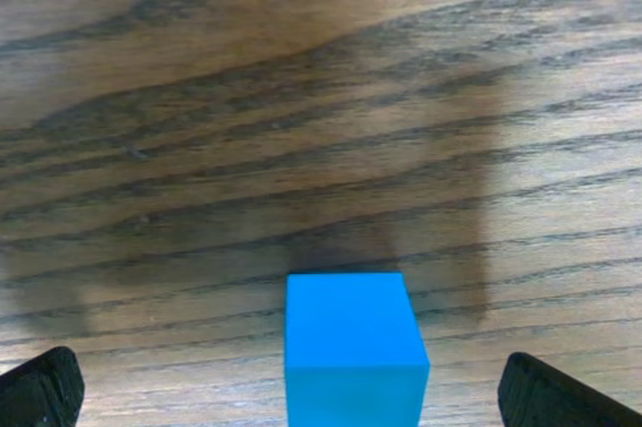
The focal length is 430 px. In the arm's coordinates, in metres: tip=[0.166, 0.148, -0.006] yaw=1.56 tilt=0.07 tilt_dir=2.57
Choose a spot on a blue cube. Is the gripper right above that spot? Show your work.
Blue cube: at (355, 356)
Going straight down, the gripper lands at: (292, 369)
Offset right in the picture ≈ 0.012 m
Offset up in the picture ≈ 0.018 m
Picture right, in the arm's axes = (cos(yaw), sin(yaw)) = (cos(1.56), sin(1.56)) = (0.011, 1.000)
Picture up, in the arm's axes = (-sin(yaw), cos(yaw)) = (-1.000, 0.011)
Move = offset right * picture right + offset up * picture up = 0.012 * (0.011, 1.000) + 0.018 * (-1.000, 0.011) = (-0.018, 0.012) m
New position = tip + move = (0.166, 0.148) + (-0.018, 0.012) = (0.148, 0.160) m
Distance to move = sqrt((-0.018)^2 + 0.012^2) = 0.022 m
Lined up (within 0.02 m)? 0.022 >= 0.02, so no
